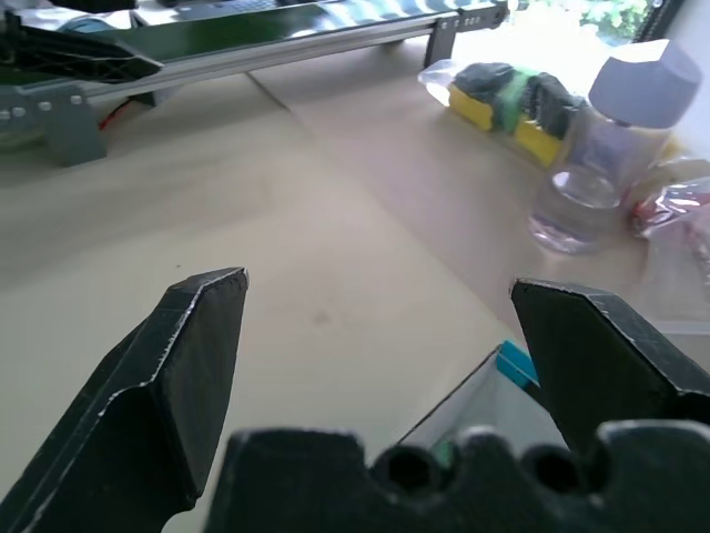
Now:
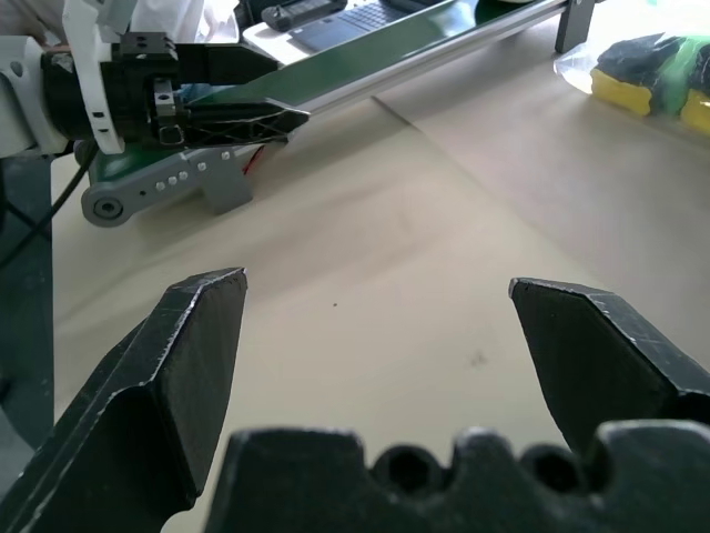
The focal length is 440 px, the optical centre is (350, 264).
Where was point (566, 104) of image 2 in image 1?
[426, 112]
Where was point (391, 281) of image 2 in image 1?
[245, 246]
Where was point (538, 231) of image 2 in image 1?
[389, 213]
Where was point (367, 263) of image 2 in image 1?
[223, 228]
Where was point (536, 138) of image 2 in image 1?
[398, 135]
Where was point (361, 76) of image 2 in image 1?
[236, 47]
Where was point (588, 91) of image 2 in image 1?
[446, 104]
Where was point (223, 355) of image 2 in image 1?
on the gripper
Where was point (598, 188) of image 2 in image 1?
[444, 183]
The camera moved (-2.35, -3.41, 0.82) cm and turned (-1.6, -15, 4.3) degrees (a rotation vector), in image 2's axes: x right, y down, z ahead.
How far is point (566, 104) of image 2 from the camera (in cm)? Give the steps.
Match in image 1: (426, 112)
Lens distortion: small
Corrected for the turn = (426, 112) rotated by (1.6, 15, -4.3) degrees = (541, 75)
Disparity in y = 75 - 104 = -29 px
Pixels from centre = 75 - 264 = -189 px
Depth = (focal length * move down - pixels from centre * move ahead) / disparity = (440 * (-3.41) - (-189) * 0.82) / (-29) = (-1500.4 - (-154.98)) / (-29) = -1345.42 / (-29) = 46.4 cm
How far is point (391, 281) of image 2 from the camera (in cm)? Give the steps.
Match in image 1: (245, 246)
Lens distortion: small
Corrected for the turn = (245, 246) rotated by (1.6, 15, -4.3) degrees = (360, 238)
Disparity in y = 238 - 281 = -43 px
Pixels from centre = 238 - 264 = -26 px
Depth = (focal length * move down - pixels from centre * move ahead) / disparity = (440 * (-3.41) - (-26) * 0.82) / (-43) = (-1500.4 - (-21.32)) / (-43) = -1479.08 / (-43) = 34.4 cm
